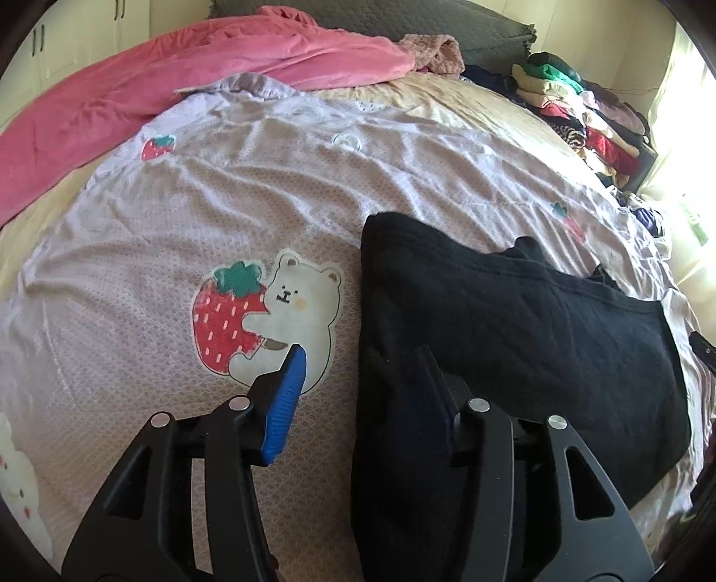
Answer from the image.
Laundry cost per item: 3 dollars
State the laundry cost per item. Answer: 3 dollars
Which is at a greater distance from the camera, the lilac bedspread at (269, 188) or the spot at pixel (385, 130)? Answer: It's the spot at pixel (385, 130).
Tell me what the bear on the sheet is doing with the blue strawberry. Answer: The strawberry is red, not blue, and the bear is hugging it.
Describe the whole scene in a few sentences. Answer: A black garment is spread on a bed covered with a pale, patterned sheet, with two dark grippers in the foreground. A pink blanket lies across the far side of the bed near a grey headboard, and a pile of folded clothes sits at the back right. Light comes in by a curtain on the right, and pale cabinets stand at the upper left.
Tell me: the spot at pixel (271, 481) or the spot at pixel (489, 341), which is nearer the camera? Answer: Going with the spot at pixel (271, 481).
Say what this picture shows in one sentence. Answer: Two black grippers reach over a bed where a black piece of clothing lies on a pale sheet with bear and strawberry designs.
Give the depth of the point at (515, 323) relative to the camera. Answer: Approximately 6 inches.
